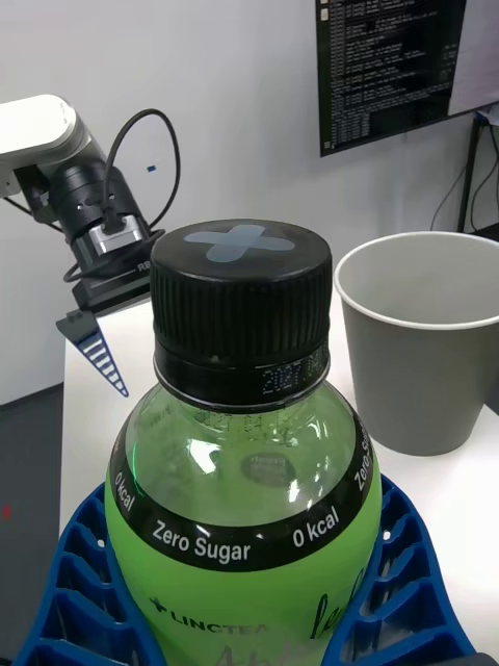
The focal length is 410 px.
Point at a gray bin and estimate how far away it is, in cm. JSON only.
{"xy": [426, 354], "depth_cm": 40.7}
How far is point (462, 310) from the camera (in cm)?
55.0
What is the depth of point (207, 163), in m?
1.661
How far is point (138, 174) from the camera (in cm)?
158.9
